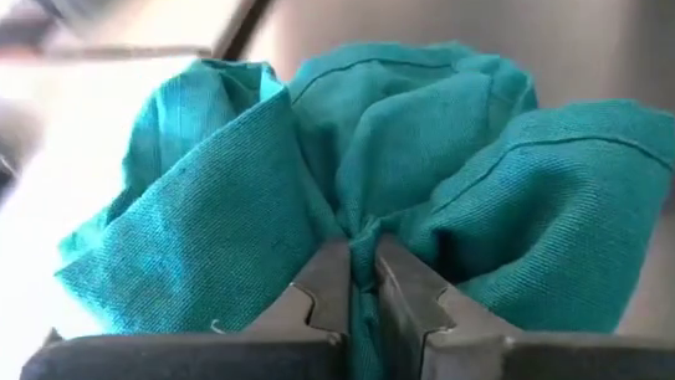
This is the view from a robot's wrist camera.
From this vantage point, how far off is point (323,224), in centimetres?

10.9cm

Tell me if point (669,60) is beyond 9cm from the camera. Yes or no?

yes

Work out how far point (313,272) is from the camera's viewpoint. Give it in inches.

3.2in

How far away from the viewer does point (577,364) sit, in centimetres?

3.6cm

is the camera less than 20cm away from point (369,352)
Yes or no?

yes

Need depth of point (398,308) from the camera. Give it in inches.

2.8in

